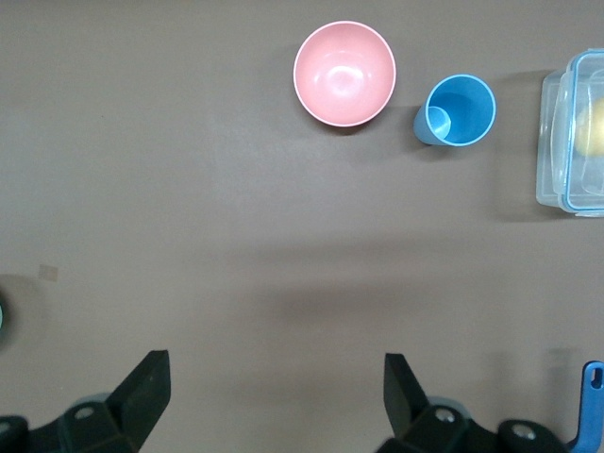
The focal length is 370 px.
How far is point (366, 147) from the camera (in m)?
0.544
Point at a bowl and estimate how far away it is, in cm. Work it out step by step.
Location: (344, 66)
Edge pixels: (307, 110), (381, 37)
Apparent size = √((381 - 307)² + (110 - 37)²) = 104 px
Physical size ≈ 13.5 cm
Depth = focal length · physical size / apparent size = 370 · 13.5 / 104 = 48.0 cm
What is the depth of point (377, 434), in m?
0.591
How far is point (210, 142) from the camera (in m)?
0.548
